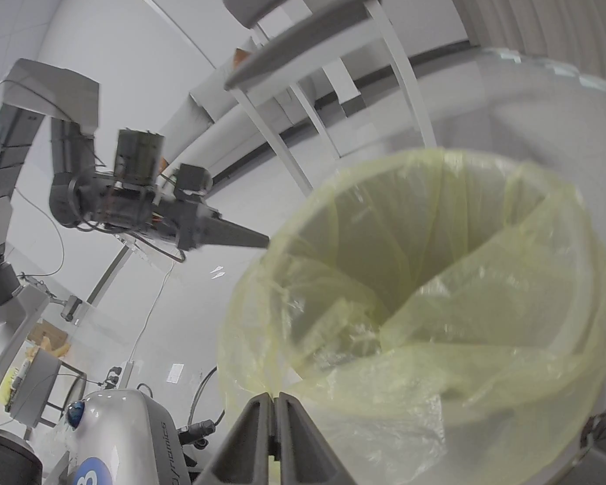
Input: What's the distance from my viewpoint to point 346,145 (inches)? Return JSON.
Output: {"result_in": 38.9}
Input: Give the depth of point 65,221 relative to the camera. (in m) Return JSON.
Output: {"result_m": 0.192}
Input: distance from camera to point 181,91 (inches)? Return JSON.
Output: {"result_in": 71.5}
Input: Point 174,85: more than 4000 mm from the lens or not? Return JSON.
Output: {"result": false}
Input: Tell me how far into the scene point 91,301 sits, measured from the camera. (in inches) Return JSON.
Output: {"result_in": 97.9}
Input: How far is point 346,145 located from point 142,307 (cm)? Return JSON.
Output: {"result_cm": 133.8}
